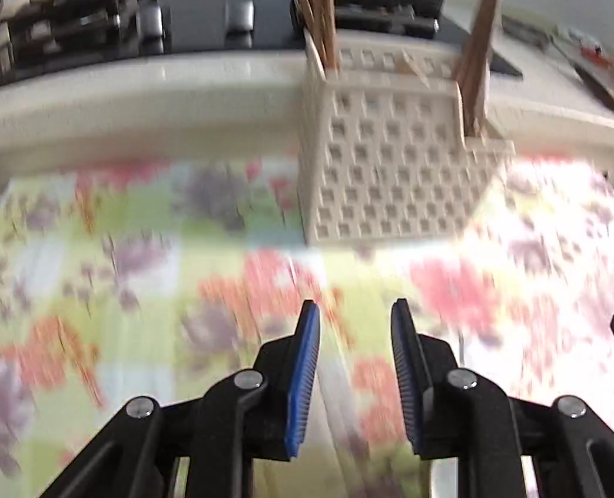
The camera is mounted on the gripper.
> is the spot at pixel (208, 403) closer than 1.5 in to the camera
1. No
2. Yes
1.
> Find the distance between the spot at pixel (113, 322) and the camera.
1. 9 in
2. 5 in
1.
> Compute the depth difference, the spot at pixel (484, 268) minus the spot at pixel (114, 315).
1. 2 in
2. 4 in
3. 16 in
4. 8 in
1.
> The spot at pixel (414, 477) or the spot at pixel (353, 3): which one is nearer the camera?
1. the spot at pixel (414, 477)
2. the spot at pixel (353, 3)
1.
> Next, the distance between the spot at pixel (493, 400) and the spot at pixel (484, 268).
1. 95 in
2. 45 in
3. 10 in
4. 21 in
3.
> how far away is the spot at pixel (493, 400) from the camera in this shot
1. 5 in
2. 3 in
2.
